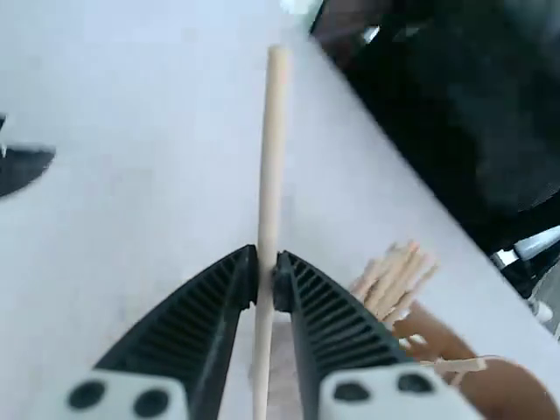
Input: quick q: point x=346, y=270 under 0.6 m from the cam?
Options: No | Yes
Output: Yes
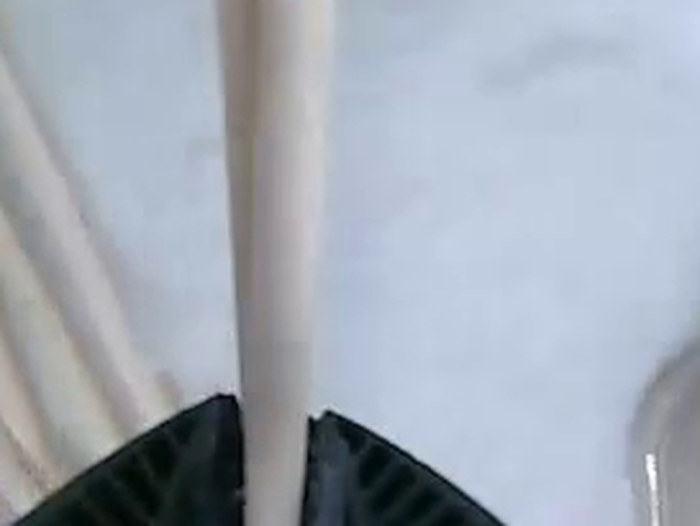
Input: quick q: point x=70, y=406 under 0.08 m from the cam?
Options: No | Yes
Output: No
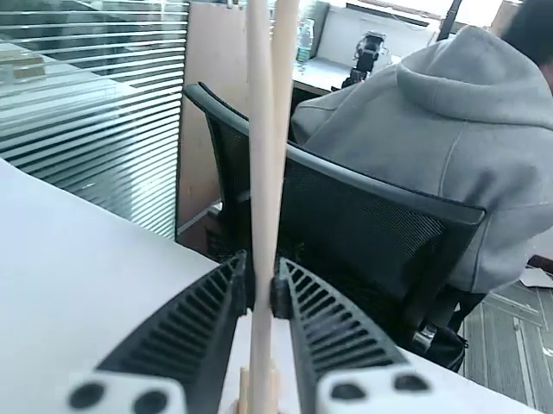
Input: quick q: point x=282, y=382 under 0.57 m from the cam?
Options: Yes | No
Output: Yes
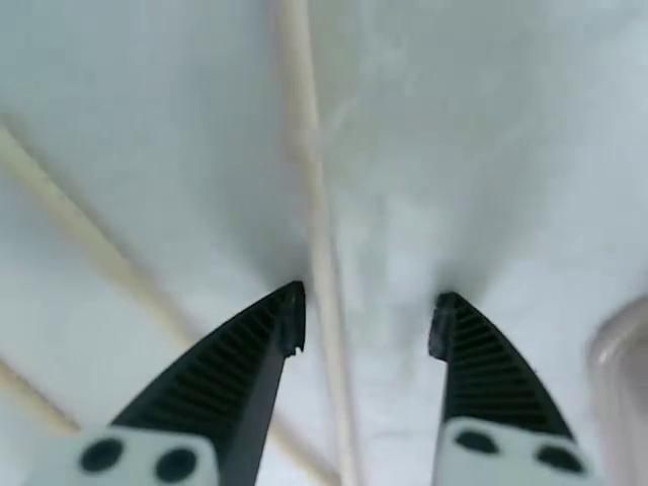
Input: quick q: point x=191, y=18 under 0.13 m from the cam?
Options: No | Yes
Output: Yes
